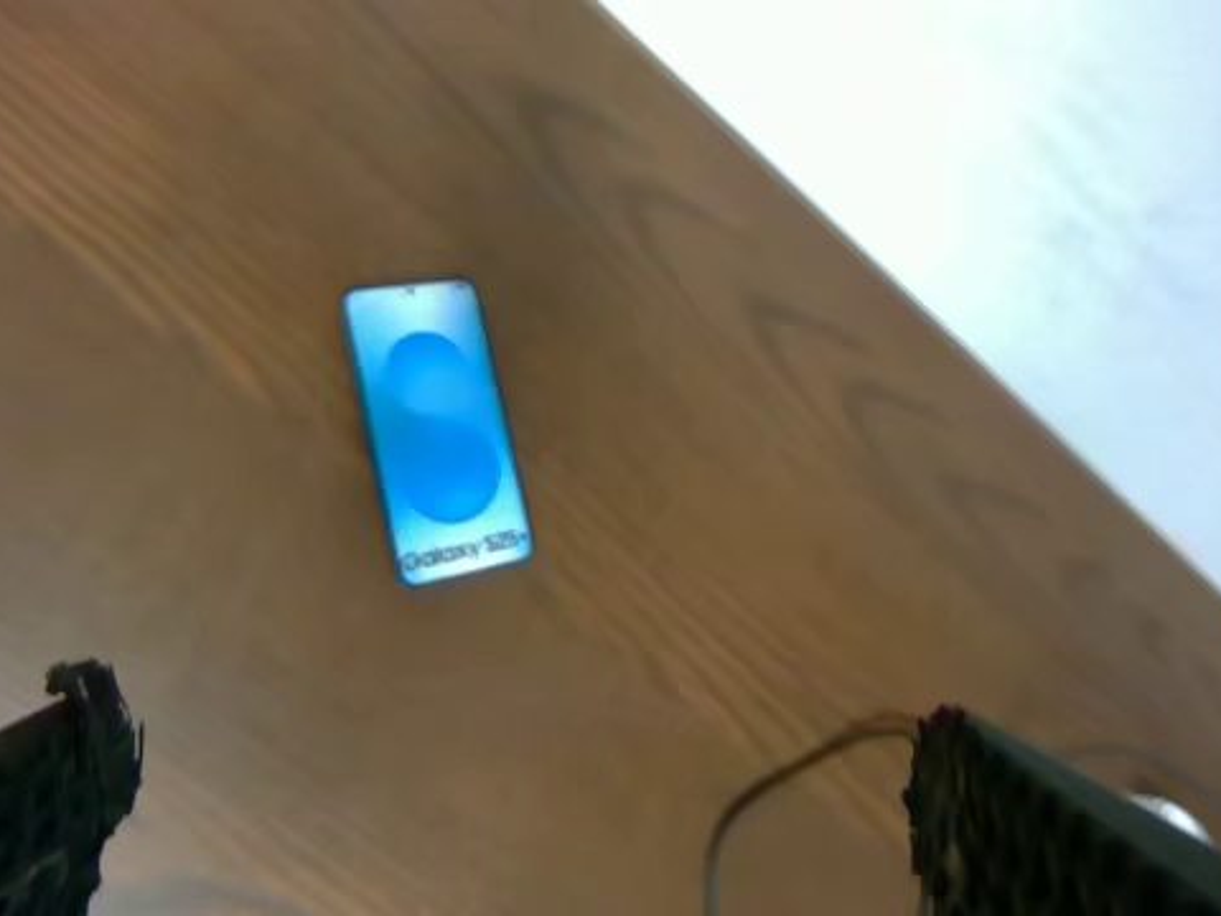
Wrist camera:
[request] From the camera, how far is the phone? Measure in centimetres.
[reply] 43.9 cm.
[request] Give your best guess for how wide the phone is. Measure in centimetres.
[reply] 7.3 cm.
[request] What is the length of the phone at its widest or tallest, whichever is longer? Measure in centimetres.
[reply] 15.5 cm.
